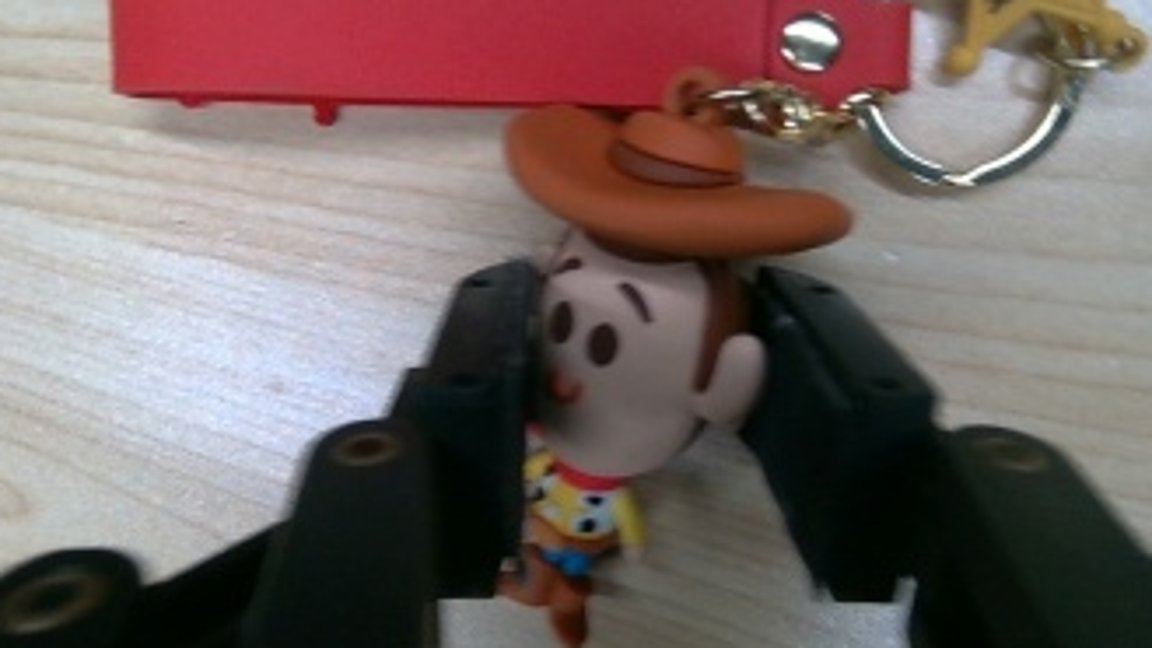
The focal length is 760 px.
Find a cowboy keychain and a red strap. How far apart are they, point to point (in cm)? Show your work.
Cowboy keychain: pixel (653, 355), depth: about 8.0 cm
Red strap: pixel (250, 33), depth: about 9.7 cm
Gap in the image plane: about 6.4 cm
Depth gap = 9.7 - 8.0 = 1.7 cm
Straight-line distance = sqrt(gap in the image plane^2 + depth gap^2) = sqrt(6.4^2 + 1.7^2) = 6.6 cm
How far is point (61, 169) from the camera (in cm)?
11.8
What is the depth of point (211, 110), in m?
0.11
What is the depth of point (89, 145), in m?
0.12
